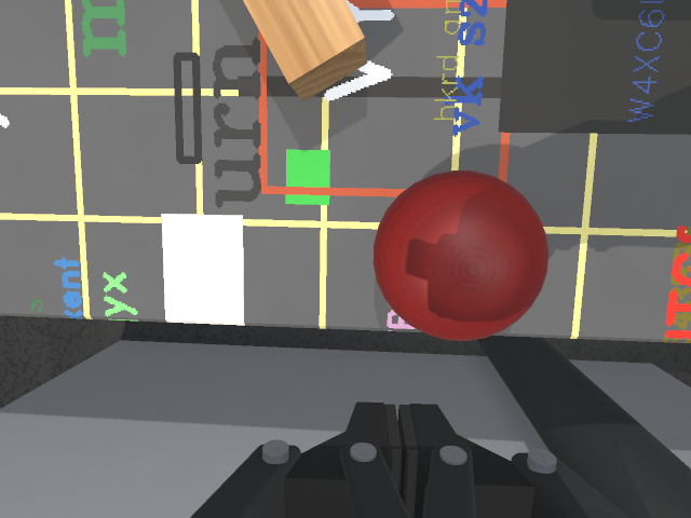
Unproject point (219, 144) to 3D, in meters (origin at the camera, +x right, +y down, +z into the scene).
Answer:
(-0.059, -0.054, 0.220)

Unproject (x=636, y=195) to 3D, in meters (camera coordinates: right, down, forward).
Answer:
(0.130, -0.028, 0.210)

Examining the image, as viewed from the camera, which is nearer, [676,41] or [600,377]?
[676,41]

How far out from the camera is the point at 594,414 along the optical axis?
0.461 meters

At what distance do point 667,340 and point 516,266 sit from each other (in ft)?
0.388

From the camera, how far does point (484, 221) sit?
15.4cm

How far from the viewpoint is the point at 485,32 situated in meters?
0.205

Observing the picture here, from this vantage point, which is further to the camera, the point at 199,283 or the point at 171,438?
the point at 171,438

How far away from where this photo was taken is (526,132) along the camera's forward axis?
0.687 ft

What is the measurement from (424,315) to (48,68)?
20.8cm

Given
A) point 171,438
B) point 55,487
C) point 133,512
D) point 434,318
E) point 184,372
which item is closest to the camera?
point 434,318

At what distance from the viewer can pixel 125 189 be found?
0.742ft

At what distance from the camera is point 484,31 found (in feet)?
0.672

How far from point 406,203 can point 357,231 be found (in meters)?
0.054

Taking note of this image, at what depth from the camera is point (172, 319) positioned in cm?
23.4

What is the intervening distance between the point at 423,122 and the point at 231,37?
9.5 centimetres

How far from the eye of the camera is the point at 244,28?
0.212 metres

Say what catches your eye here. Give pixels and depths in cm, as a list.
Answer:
- ball (460, 255): 15.3 cm
